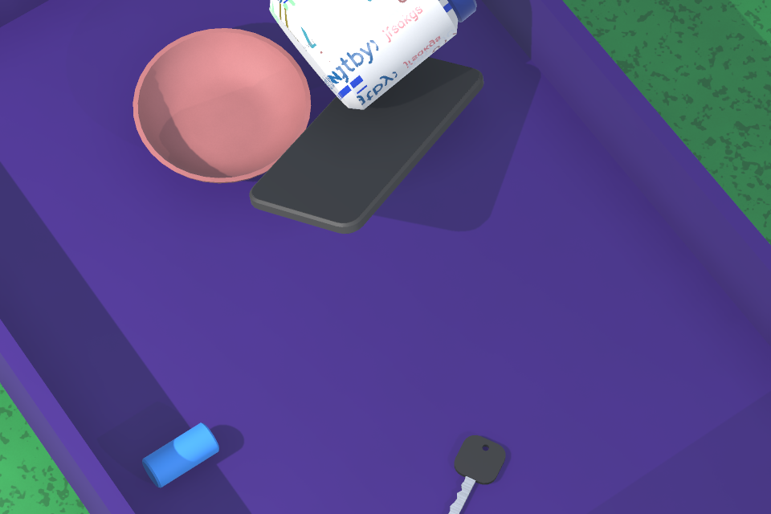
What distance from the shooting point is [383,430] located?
1477mm

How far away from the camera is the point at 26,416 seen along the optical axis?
4.806 ft

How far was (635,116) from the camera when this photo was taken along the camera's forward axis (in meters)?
1.50

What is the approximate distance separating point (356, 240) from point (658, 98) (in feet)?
0.71

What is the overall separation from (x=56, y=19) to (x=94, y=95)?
61 millimetres

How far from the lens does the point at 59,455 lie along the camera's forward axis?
143.4 cm

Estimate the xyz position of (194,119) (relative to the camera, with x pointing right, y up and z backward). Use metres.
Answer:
(-0.118, 0.085, -1.563)

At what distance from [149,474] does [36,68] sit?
287 mm

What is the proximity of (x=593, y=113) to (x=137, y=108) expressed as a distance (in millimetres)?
279

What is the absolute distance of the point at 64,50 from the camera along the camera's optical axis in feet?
5.21

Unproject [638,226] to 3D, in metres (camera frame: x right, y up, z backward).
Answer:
(0.154, 0.018, -1.539)

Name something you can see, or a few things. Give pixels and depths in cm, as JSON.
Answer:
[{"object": "key", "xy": [476, 466], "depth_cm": 146.4}, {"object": "cylinder", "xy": [181, 454], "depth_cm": 144.7}]

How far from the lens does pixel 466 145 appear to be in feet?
5.13

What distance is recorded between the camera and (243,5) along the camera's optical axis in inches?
63.21

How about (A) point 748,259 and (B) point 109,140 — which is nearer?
(A) point 748,259

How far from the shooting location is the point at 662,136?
1485 millimetres
